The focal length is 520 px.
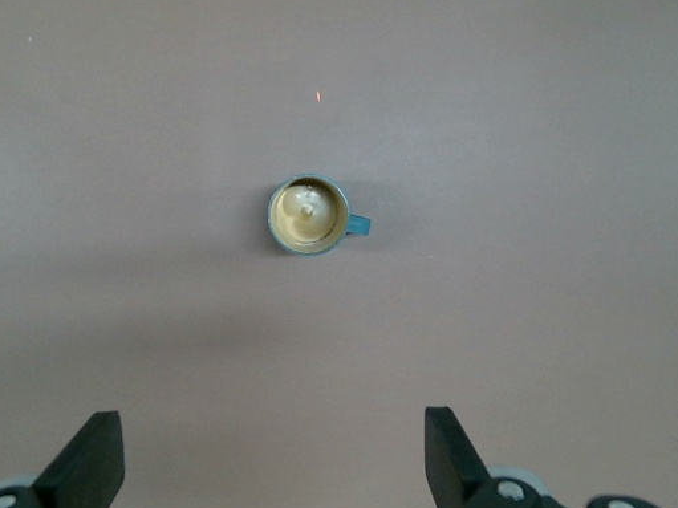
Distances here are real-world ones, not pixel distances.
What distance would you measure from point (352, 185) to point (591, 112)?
29.3 cm

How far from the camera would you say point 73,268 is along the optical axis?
0.587 meters

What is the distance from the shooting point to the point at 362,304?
614 millimetres

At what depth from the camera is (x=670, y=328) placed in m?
0.641

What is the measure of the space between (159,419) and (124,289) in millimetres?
162

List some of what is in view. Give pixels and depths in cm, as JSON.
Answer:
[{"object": "cup", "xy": [309, 214], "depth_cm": 59.8}]

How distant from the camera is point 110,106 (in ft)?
1.875

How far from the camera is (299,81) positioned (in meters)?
0.583

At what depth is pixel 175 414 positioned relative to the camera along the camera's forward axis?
0.611 meters

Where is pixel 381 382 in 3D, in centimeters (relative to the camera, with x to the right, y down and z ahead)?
(5.0, 15.3, 62.4)

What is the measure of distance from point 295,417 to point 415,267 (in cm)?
23.0

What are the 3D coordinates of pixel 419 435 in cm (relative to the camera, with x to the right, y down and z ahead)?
(9.6, 21.9, 63.3)

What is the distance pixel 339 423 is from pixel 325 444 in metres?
0.031

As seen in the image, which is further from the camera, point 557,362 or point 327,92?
point 557,362

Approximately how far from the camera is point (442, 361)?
0.627 metres

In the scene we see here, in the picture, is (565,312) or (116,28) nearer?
(116,28)

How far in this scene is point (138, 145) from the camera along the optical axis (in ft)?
1.896
